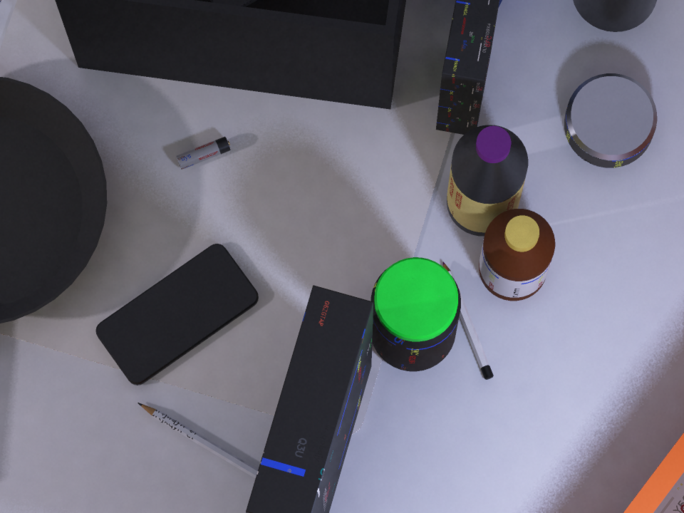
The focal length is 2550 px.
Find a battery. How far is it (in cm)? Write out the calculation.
Location: (203, 152)
Edges: (178, 162), (228, 142)
Span in the image = sqrt((228 - 178)**2 + (162 - 142)**2) = 54 px
Physical span ~ 5.1 cm
Distance = focal length * physical span / span in the image = 2550 * 5.1 / 54 = 240.8 cm
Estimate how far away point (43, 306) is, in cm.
233.3
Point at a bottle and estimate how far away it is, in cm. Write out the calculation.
Location: (485, 177)
Edges: (449, 173), (522, 187)
Span in the image = sqrt((522 - 449)**2 + (187 - 173)**2) = 74 px
Physical span ~ 6.6 cm
Distance = focal length * physical span / span in the image = 2550 * 6.6 / 74 = 227.4 cm
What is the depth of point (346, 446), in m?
2.314
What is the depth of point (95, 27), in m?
2.303
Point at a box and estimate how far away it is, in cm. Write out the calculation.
Location: (466, 65)
Edges: (445, 60), (487, 68)
Span in the image = sqrt((487 - 445)**2 + (68 - 60)**2) = 43 px
Physical span ~ 3.8 cm
Distance = focal length * physical span / span in the image = 2550 * 3.8 / 43 = 225.3 cm
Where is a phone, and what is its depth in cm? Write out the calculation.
Location: (177, 314)
Edges: (113, 358), (240, 269)
Span in the image = sqrt((240 - 113)**2 + (358 - 269)**2) = 155 px
Physical span ~ 14.4 cm
Distance = focal length * physical span / span in the image = 2550 * 14.4 / 155 = 236.9 cm
